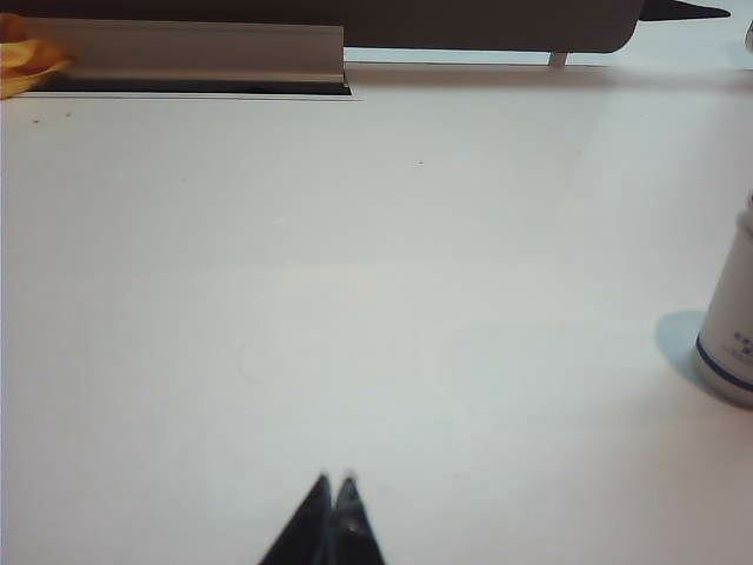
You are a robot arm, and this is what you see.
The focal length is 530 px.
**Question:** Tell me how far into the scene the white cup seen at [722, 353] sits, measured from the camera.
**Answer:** 27.5 centimeters

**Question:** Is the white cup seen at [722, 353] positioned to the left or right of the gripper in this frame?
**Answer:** right

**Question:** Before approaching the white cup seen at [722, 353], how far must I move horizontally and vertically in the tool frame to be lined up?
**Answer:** right by 18.0 centimeters, down by 8.5 centimeters

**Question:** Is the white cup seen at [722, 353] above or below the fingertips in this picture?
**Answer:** above

